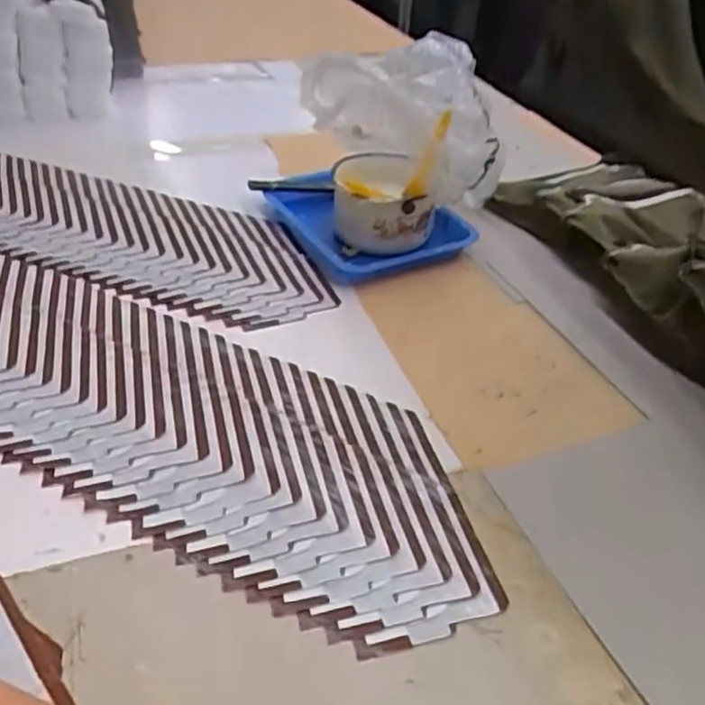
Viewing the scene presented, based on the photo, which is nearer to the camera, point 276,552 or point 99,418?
point 276,552

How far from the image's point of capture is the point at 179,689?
0.459m

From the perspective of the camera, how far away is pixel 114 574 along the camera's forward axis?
52.4 centimetres

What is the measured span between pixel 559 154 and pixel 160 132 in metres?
1.008

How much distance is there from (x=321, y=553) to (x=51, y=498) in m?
0.243

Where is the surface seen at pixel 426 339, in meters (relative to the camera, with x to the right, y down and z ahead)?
(0.093, -0.016, 0.840)

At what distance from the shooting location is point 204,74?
144.5cm

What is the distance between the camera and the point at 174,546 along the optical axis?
1.793 ft

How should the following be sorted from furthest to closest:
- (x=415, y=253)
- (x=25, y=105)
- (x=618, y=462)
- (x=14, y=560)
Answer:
(x=25, y=105), (x=415, y=253), (x=618, y=462), (x=14, y=560)

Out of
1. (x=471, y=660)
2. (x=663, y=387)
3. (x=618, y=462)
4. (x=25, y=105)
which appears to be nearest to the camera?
(x=471, y=660)

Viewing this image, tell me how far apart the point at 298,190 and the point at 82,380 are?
46.9 cm

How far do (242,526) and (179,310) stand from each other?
332 millimetres

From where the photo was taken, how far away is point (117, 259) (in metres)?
0.879

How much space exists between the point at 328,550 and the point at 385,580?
51mm

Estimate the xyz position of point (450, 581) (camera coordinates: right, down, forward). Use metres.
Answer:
(0.077, 0.179, 0.524)

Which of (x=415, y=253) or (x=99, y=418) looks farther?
(x=415, y=253)

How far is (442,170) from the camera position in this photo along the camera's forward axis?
78.4cm

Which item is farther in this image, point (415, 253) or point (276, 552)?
point (415, 253)

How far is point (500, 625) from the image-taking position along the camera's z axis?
1.644 feet

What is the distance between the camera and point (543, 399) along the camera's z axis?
2.284 feet

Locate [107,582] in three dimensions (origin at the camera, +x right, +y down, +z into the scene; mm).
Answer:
(-189, 178, 518)

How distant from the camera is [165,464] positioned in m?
0.603

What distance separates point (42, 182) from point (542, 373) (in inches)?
33.60
